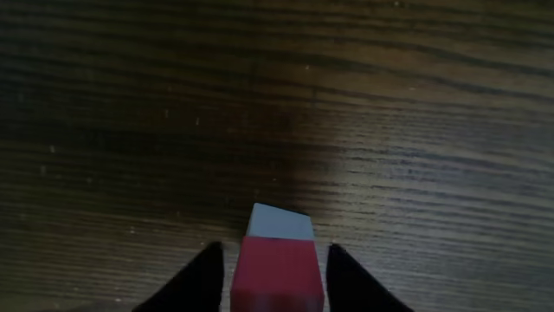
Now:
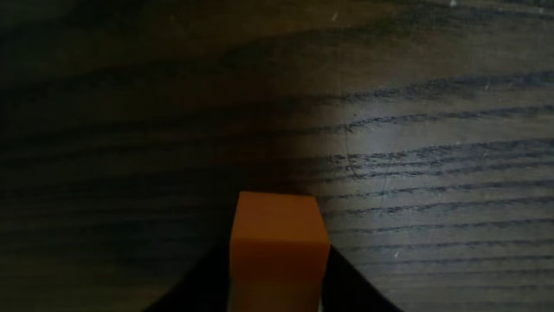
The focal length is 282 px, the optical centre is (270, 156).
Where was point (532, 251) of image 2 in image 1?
out of view
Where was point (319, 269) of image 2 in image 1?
on the gripper
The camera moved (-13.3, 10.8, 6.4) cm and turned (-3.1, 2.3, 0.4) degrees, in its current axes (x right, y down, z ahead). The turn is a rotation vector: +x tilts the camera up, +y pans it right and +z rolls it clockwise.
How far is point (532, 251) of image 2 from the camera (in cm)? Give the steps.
Match in image 1: out of view, so can't triangulate
Estimated depth ≈ 10.5 cm
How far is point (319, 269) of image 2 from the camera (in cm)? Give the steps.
Match in image 1: it moves with the camera, so can't triangulate
Estimated depth ≈ 7.4 cm
